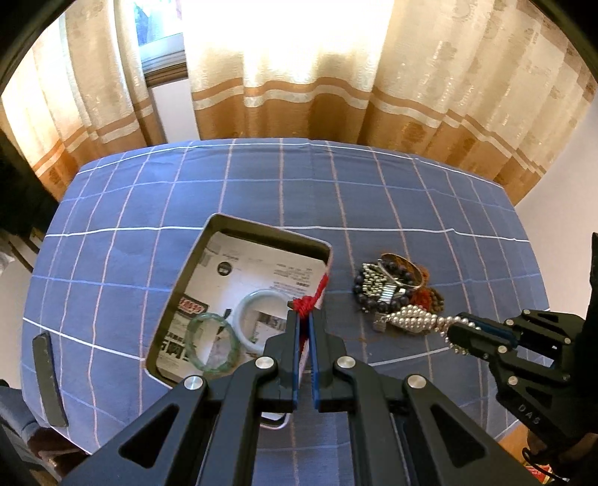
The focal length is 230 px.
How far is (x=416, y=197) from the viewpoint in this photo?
1.189ft

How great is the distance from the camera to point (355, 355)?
0.239 meters

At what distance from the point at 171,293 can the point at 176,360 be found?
0.078m

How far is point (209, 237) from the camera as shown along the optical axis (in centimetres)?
27.2

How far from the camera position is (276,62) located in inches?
18.25

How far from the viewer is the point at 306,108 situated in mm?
599

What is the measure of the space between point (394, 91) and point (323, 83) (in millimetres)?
228

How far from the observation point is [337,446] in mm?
186

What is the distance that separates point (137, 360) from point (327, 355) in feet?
0.837

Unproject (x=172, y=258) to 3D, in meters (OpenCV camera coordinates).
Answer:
(-0.169, 0.001, 0.270)

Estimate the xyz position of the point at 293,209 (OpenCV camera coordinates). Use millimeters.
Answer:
(-11, -68, 324)

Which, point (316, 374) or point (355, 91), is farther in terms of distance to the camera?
point (355, 91)

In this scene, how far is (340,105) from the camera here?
2.097 ft

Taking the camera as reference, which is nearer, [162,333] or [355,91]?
[162,333]

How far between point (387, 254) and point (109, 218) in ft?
1.471

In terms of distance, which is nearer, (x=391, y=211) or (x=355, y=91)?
(x=391, y=211)

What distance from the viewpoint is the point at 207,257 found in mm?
272
